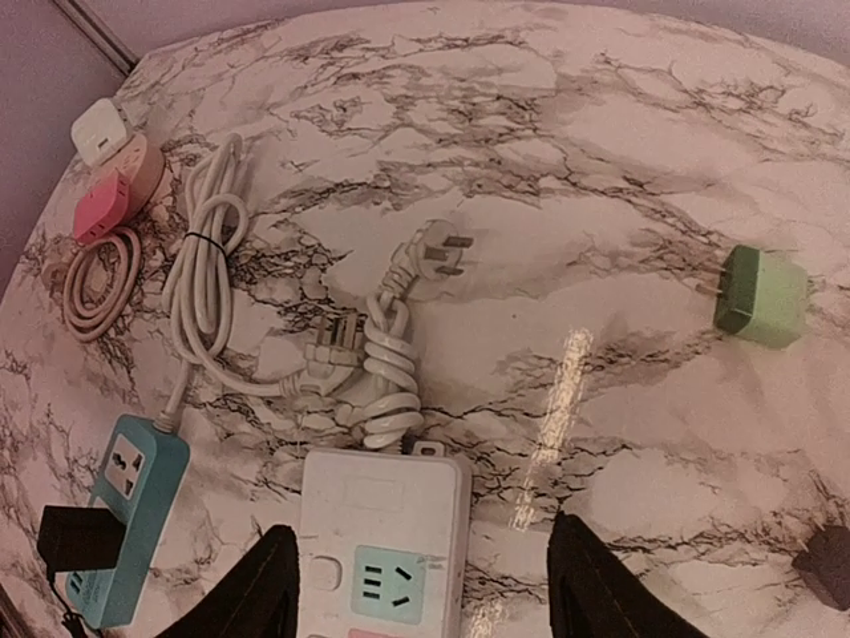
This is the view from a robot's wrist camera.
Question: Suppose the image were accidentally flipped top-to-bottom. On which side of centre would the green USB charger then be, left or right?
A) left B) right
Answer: B

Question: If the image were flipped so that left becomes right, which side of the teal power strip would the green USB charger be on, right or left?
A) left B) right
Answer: A

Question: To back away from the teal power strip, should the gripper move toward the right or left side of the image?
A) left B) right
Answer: B

